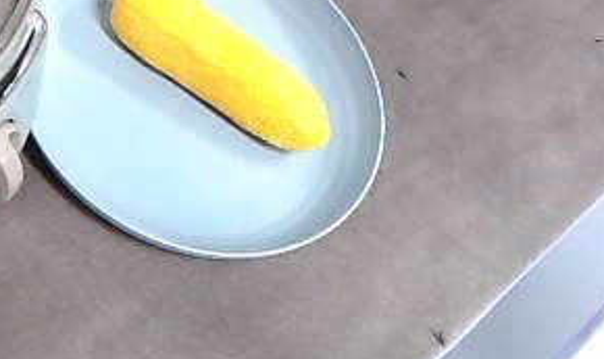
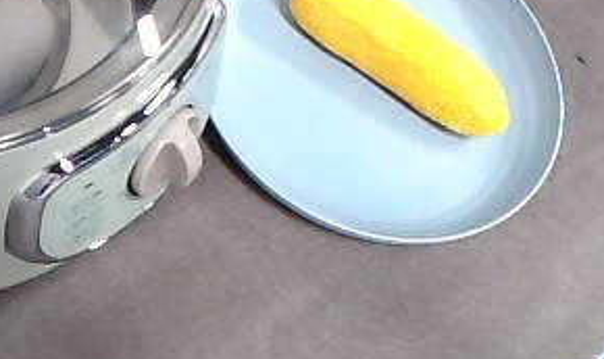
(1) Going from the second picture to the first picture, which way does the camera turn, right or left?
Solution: Right
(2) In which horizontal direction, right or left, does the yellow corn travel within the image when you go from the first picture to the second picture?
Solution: Right
